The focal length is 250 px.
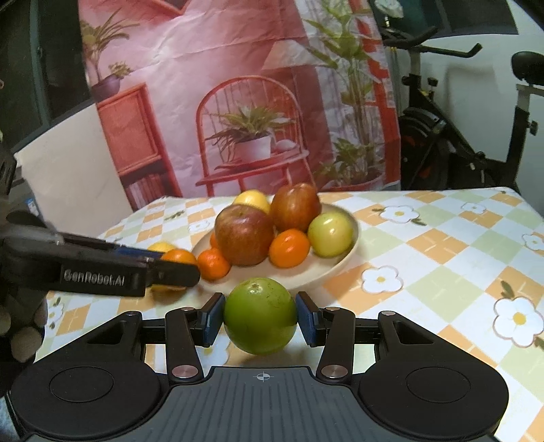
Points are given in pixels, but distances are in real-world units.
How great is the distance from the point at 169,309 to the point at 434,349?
0.249 m

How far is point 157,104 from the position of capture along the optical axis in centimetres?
76.5

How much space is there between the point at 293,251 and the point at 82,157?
1.275m

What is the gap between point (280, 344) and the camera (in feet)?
0.417

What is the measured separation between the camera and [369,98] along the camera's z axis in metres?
0.936

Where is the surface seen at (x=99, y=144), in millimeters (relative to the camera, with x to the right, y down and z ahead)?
(-801, -461, 1014)

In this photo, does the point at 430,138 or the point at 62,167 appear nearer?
the point at 430,138

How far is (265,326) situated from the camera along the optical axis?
0.121 meters

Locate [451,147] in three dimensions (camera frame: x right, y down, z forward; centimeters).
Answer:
(86.8, -41.3, 86.8)

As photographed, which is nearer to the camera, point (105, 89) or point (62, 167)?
point (105, 89)

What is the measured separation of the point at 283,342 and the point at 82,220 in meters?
1.398

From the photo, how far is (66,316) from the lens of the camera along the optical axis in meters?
0.274

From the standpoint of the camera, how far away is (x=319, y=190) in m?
1.070

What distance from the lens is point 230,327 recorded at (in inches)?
5.05

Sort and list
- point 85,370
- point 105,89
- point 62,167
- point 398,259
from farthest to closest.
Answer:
point 62,167 > point 105,89 > point 398,259 > point 85,370

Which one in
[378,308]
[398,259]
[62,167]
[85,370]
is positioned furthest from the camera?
[62,167]

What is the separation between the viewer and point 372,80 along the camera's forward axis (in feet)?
2.955

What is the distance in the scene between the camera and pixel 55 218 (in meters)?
1.058

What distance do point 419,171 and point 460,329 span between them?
121.3 cm

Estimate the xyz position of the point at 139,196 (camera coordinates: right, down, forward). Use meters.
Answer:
(-0.462, -0.159, 0.881)

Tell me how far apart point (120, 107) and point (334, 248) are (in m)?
0.898

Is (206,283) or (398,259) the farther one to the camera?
(206,283)

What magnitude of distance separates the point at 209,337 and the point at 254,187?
0.923 metres
